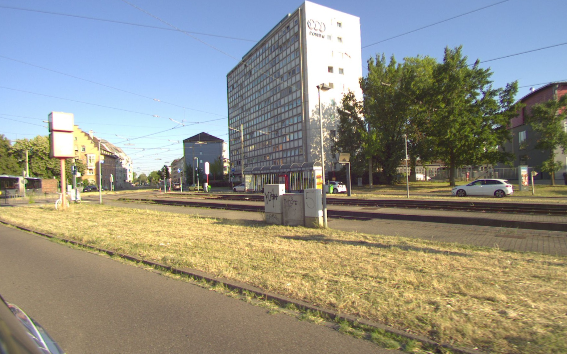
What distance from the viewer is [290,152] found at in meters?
59.2

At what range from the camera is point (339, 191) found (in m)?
35.0

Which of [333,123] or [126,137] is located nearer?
[126,137]

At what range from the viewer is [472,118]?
3100 cm

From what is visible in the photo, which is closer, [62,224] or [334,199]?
[62,224]

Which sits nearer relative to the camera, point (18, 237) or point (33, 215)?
point (18, 237)

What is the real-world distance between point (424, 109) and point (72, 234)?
1667 inches

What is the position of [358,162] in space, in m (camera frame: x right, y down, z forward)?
(9.28, -1.77, 38.21)

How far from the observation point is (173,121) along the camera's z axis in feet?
66.9

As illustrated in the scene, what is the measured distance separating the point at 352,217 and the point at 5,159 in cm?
9927

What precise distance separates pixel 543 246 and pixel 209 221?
1009 cm

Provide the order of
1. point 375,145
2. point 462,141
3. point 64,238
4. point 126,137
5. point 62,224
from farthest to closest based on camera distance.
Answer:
point 375,145, point 462,141, point 126,137, point 62,224, point 64,238

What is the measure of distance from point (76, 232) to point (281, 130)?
53.8 meters

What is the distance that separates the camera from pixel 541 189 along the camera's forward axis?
2899 cm

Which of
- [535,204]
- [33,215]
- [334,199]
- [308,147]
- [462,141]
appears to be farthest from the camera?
[308,147]

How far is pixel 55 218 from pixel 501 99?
39.7 m

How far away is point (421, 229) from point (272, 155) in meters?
56.5

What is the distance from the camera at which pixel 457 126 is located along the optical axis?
29.4 meters

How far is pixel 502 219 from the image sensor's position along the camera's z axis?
425 inches

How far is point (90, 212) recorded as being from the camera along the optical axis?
16816 millimetres

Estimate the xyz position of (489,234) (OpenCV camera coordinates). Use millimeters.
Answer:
(5517, 1492, 8335)

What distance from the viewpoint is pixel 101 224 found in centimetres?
1125

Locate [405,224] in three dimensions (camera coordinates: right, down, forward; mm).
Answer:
(4450, 1694, 11256)
